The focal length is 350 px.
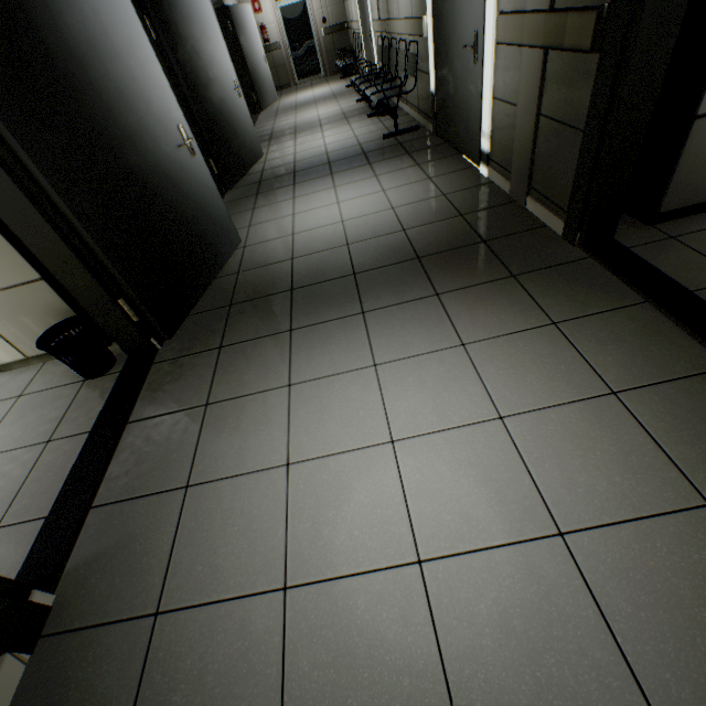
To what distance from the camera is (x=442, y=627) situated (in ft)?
3.67

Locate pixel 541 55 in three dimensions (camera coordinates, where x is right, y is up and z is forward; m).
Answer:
(1.19, 1.88, 2.23)

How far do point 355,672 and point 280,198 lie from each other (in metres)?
4.40

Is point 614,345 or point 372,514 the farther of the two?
point 614,345

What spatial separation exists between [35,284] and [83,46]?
1.42 m

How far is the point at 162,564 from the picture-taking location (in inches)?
57.1

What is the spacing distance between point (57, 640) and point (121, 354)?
69.7 inches

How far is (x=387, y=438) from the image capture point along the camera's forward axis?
1641mm

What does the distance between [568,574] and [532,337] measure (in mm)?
1127

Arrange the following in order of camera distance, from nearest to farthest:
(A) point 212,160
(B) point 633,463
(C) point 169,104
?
(B) point 633,463 < (C) point 169,104 < (A) point 212,160

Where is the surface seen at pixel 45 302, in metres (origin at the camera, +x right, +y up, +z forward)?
(-2.06, 0.34, 2.37)

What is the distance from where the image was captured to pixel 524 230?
8.69 ft

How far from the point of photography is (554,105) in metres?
2.27

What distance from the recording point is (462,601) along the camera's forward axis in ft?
3.79

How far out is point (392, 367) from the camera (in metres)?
1.95

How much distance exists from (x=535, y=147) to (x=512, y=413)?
2116mm

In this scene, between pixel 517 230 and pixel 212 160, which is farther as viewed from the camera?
pixel 212 160

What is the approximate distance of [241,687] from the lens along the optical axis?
44.1 inches

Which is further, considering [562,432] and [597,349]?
[597,349]

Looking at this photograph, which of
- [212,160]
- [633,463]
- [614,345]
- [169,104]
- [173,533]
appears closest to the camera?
[633,463]

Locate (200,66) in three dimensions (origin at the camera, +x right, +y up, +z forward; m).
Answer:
(-1.88, 3.52, 4.34)

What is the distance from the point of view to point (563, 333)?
1862mm

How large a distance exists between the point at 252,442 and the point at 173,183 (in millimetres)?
2105
